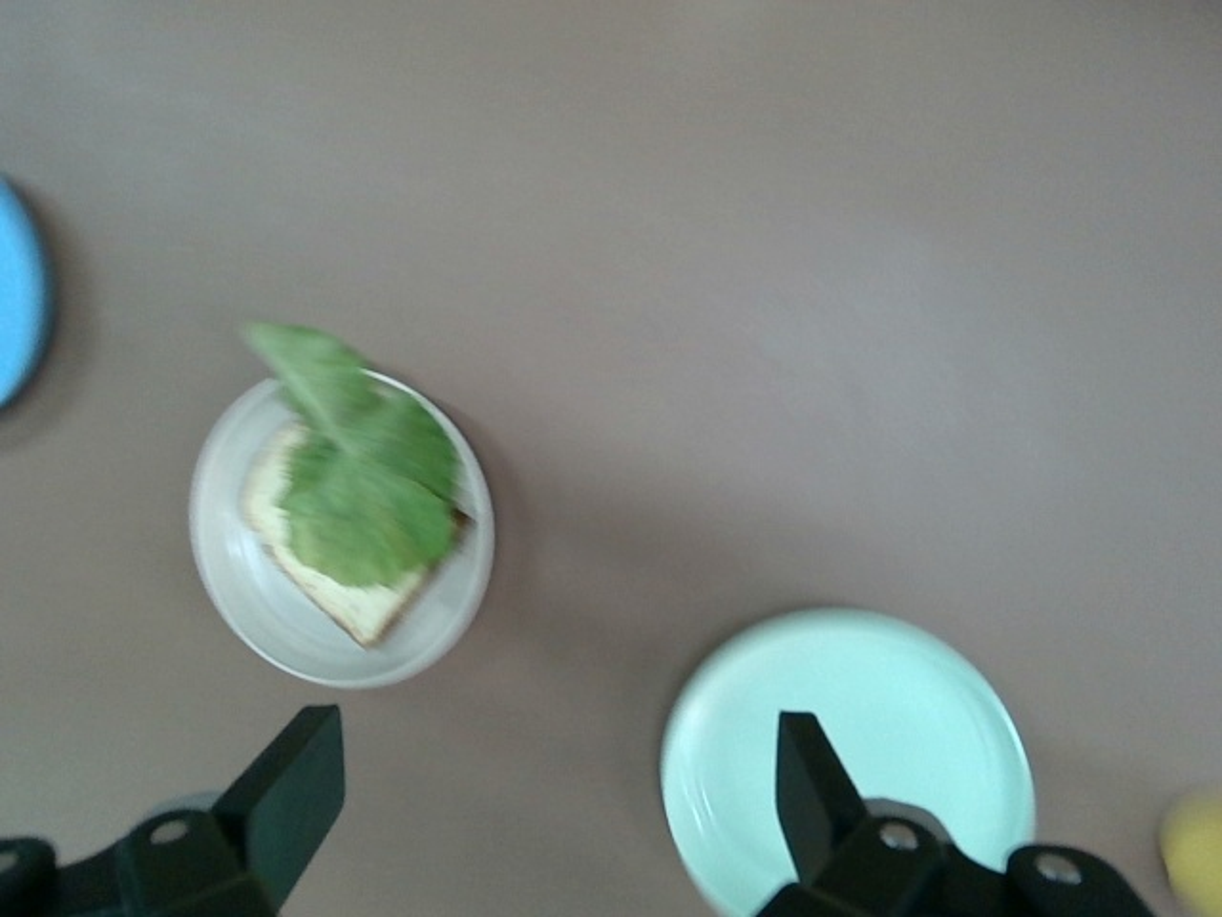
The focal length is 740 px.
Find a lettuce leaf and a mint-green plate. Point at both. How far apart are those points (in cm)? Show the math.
Lettuce leaf: at (367, 501), depth ≈ 44.2 cm
Mint-green plate: at (923, 734), depth ≈ 41.5 cm
Difference in the image plane ≈ 34.8 cm
Depth difference = 44.2 - 41.5 = 2.7 cm
Distance = sqrt(difference in the image plane^2 + depth difference^2) = sqrt(34.8^2 + 2.7^2) = 34.9 cm
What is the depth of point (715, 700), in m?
0.423
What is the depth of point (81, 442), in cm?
51.4
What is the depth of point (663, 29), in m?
0.433
